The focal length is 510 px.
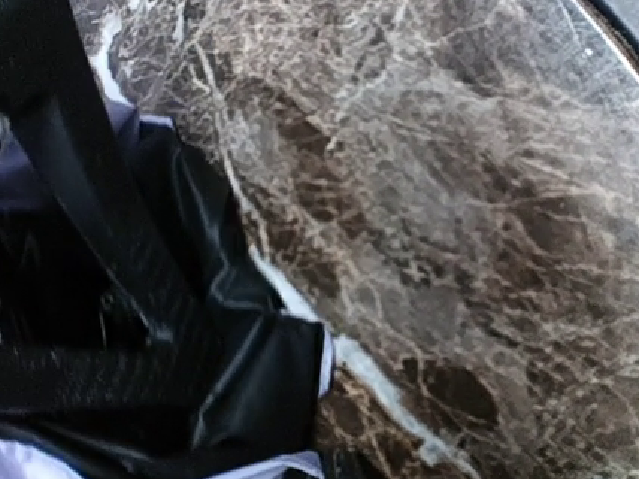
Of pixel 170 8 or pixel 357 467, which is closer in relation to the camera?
pixel 357 467

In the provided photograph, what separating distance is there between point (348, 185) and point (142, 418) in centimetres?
5.8

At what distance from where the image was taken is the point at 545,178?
0.250ft

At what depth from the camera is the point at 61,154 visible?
0.070 metres

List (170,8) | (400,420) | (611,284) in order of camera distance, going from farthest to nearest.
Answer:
(170,8) → (400,420) → (611,284)

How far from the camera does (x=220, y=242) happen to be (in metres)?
0.105

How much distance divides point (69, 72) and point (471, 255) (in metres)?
0.070

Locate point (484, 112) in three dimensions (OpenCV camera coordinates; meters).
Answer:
(0.028, -0.021, 0.081)

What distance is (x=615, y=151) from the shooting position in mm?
70

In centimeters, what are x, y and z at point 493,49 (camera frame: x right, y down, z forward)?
(2.9, -3.1, 7.9)

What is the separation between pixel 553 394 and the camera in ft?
0.253

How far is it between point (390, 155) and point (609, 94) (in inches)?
1.56

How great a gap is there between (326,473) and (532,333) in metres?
0.043

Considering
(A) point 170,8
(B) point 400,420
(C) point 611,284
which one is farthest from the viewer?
(A) point 170,8

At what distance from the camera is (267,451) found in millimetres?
95

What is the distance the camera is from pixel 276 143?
0.336ft

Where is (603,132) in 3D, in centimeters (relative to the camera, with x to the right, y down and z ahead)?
(4.5, -1.6, 7.1)

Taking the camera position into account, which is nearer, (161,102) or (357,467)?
(357,467)

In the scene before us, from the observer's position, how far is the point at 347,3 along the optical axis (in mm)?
92

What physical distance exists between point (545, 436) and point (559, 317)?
0.070 ft

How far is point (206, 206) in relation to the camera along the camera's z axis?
4.19 inches
